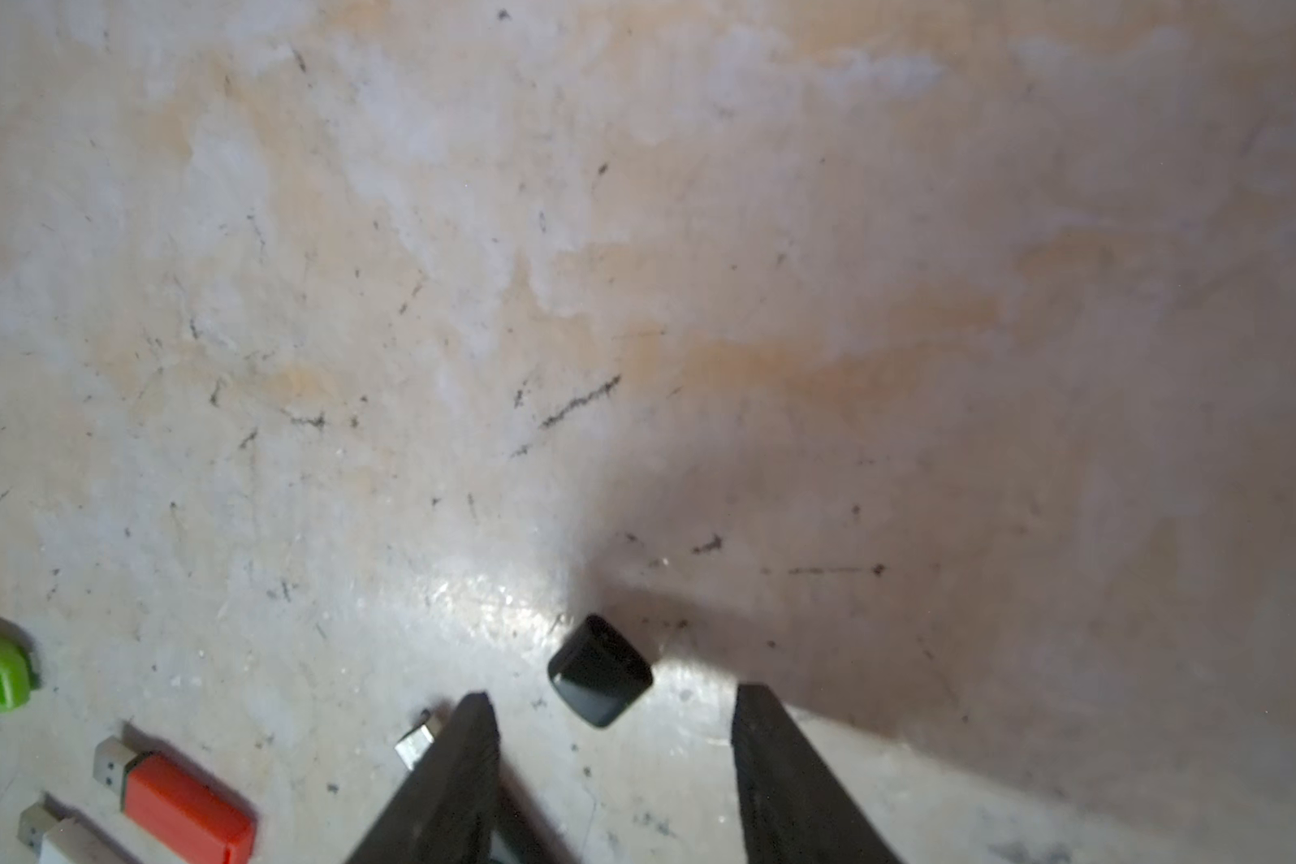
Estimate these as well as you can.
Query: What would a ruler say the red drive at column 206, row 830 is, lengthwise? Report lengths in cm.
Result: 5.4 cm
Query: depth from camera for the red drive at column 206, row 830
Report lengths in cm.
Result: 14.9 cm
